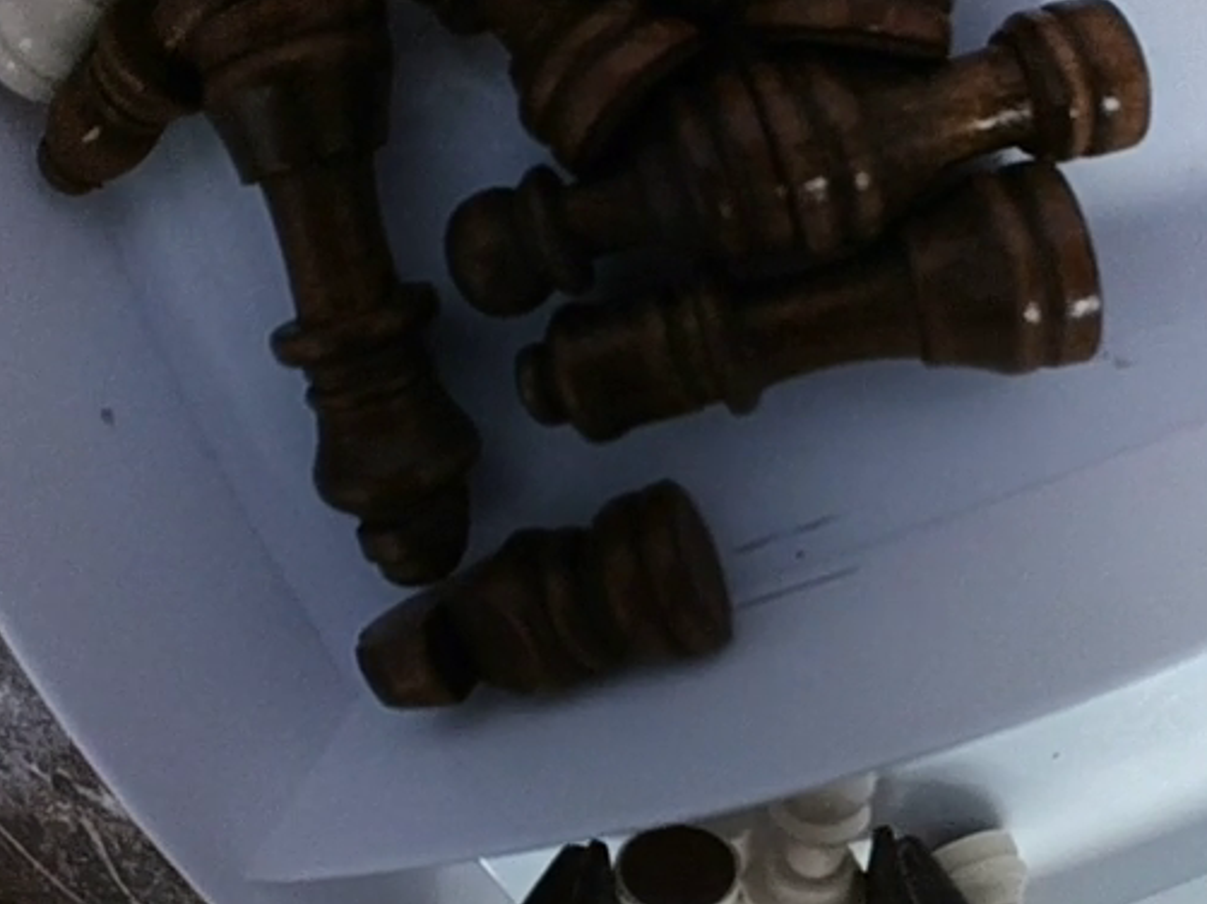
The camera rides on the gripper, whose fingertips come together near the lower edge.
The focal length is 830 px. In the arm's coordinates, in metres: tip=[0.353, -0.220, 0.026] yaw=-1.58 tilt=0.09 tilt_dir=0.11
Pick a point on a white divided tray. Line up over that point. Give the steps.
White divided tray: pixel (970, 556)
Going straight down, the gripper lands at: (742, 878)
Error right in the picture ≈ 0.023 m
Error up in the picture ≈ 0.045 m
Picture right, in the arm's axes = (cos(yaw), sin(yaw)) = (cos(-1.58), sin(-1.58)) = (-0.009, -1.000)
Picture up, in the arm's axes = (-sin(yaw), cos(yaw)) = (1.000, -0.009)
Move = error right × picture right + error up × picture up = 0.023 × (-0.009, -1.000) + 0.045 × (1.000, -0.009) = (0.045, -0.023) m
Target = tip + move = (0.353, -0.220) + (0.045, -0.023) = (0.398, -0.243) m
Distance to move = √(0.045² + (-0.023)²) = 0.051 m
Lined up already (within 0.02 m)? 0.051 ≥ 0.02, so no
